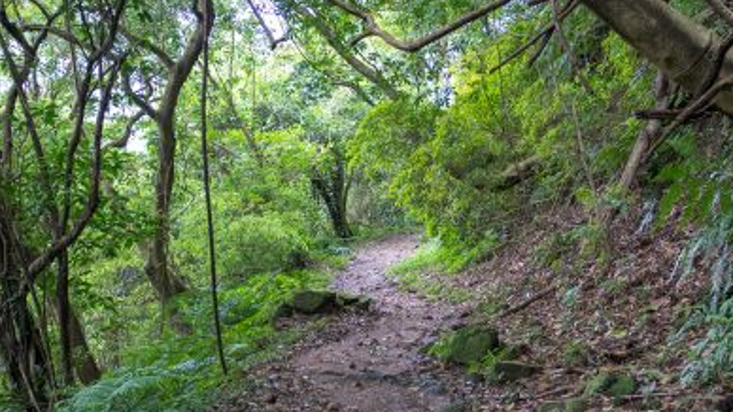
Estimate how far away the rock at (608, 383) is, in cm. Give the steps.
Edges: (586, 386), (638, 385)
Physical size ≈ 34.8 cm
Size in the image = √((638 − 586)² + (386 − 385)²) = 52 px
Focal length ≈ 780 px
Distance = focal length × physical size ÷ size in the image = 780 × 34.8 ÷ 52 = 522.0 cm
